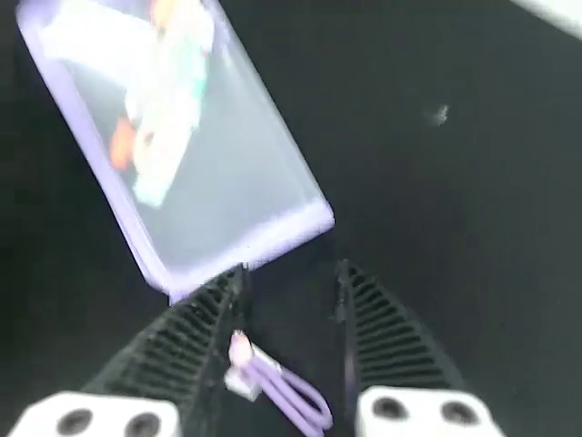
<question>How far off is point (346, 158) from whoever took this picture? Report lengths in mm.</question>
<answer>It's 306 mm away.</answer>
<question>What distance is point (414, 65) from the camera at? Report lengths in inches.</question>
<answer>Roughly 13.0 in.</answer>
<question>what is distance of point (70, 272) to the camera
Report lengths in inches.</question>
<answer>Around 9.7 in.</answer>
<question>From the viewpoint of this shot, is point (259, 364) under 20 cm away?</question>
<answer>No</answer>
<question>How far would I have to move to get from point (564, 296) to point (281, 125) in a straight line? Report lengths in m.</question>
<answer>That's roughly 0.278 m.</answer>
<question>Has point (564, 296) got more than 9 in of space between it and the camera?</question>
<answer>Yes</answer>
